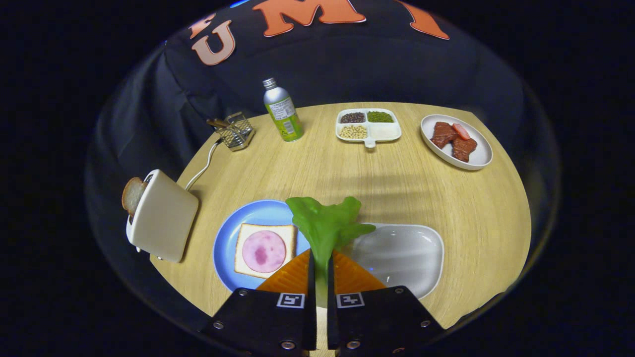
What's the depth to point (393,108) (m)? I'd estimate 0.421 m.
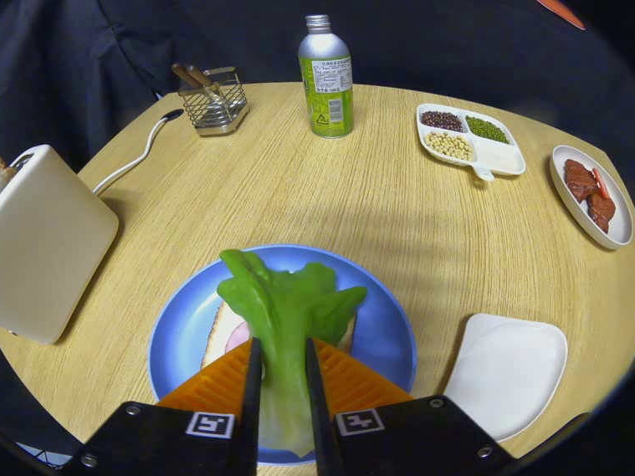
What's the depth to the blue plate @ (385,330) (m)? I'd estimate 0.192 m.
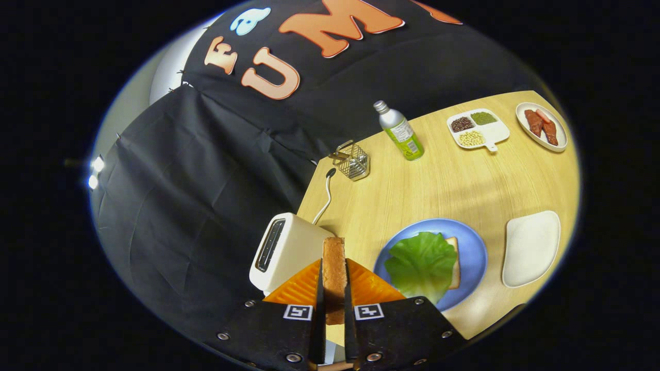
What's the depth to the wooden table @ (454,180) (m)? I'd estimate 0.301 m.
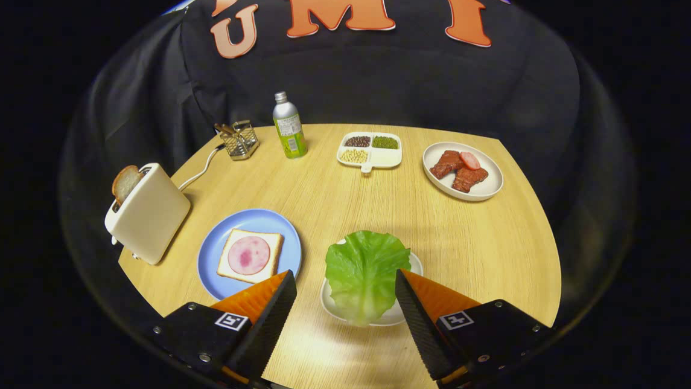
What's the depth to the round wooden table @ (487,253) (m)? I'd estimate 0.264 m.
